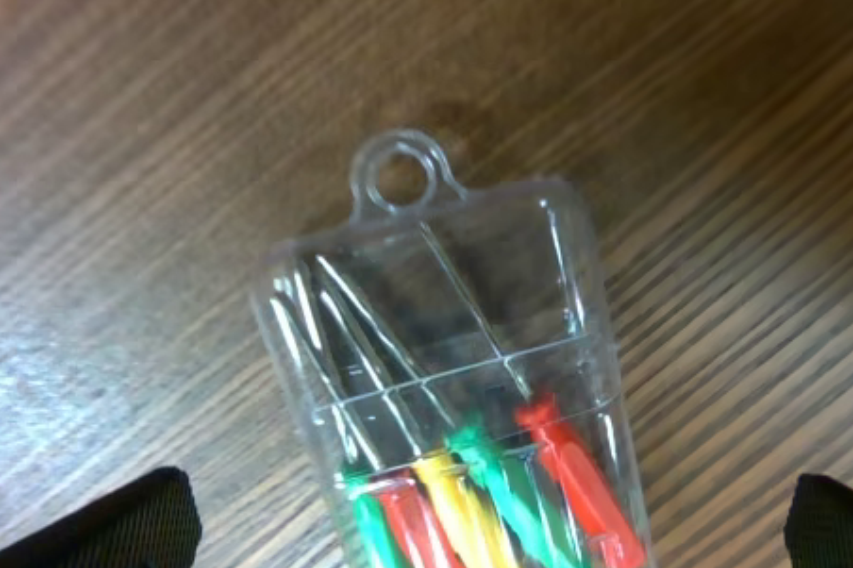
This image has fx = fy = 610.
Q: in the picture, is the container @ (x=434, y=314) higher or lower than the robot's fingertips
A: higher
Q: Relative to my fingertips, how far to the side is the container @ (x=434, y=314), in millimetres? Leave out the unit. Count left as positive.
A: 14
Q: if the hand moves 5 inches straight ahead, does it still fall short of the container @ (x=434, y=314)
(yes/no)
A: no
